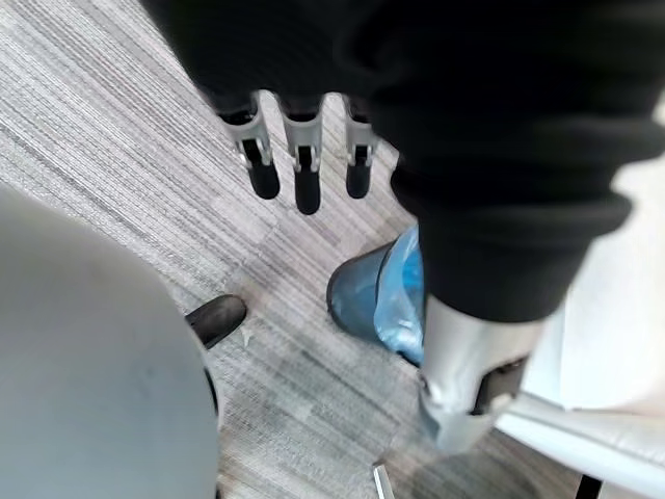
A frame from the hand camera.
Between the small bin seen at (378, 296) and point (190, 479), the nearer to the camera turns out to be point (190, 479).
Relative to the camera, point (34, 50) sits at a depth of forty-seven centimetres.
Measured from the camera, the closer of point (529, 461) and point (114, 84) is point (114, 84).
Point (227, 117) lies at roughly eleven centimetres from the camera.
As the crow flies, the small bin seen at (378, 296) to point (34, 50) is sixty-four centimetres.
Comparing point (62, 427) and point (302, 370), the more distant object is point (302, 370).
